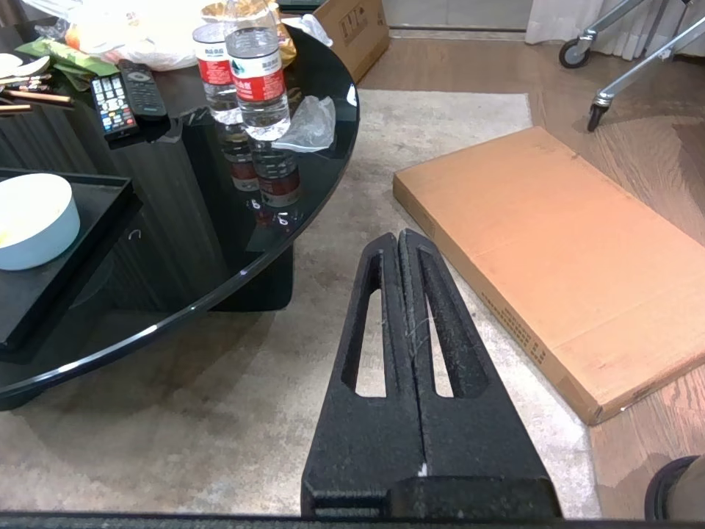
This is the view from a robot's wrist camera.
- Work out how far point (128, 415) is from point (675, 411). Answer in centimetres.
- 98.3 centimetres
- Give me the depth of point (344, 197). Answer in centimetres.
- 125.9 centimetres
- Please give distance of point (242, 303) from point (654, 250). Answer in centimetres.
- 87.8 centimetres
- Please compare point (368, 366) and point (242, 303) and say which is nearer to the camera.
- point (368, 366)
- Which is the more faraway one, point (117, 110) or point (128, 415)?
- point (128, 415)
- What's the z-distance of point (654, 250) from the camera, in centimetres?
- 98.1 centimetres
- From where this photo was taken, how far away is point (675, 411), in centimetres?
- 82.6 centimetres
